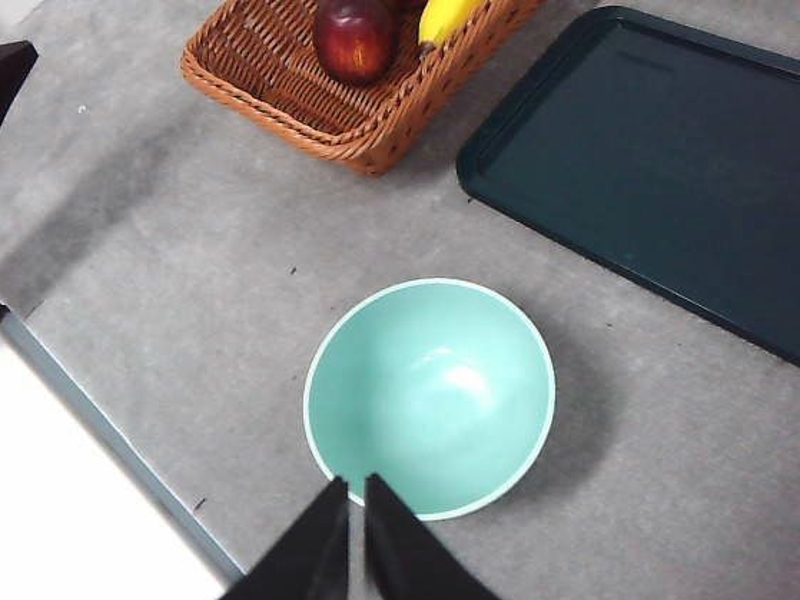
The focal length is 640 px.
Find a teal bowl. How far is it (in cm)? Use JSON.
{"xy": [428, 393], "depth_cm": 35.7}
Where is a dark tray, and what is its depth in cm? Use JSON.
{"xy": [657, 158], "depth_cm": 37.3}
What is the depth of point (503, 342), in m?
0.322
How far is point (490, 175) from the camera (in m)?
0.406
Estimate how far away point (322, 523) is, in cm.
10.0
